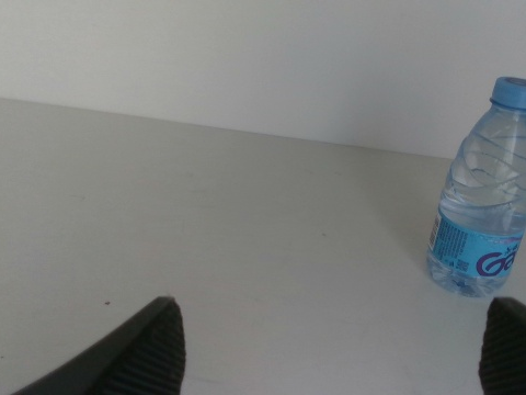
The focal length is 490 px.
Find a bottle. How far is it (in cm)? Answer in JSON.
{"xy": [489, 193], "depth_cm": 34.4}
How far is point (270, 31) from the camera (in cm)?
58.3
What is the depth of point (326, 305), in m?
0.36
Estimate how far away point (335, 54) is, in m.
0.59
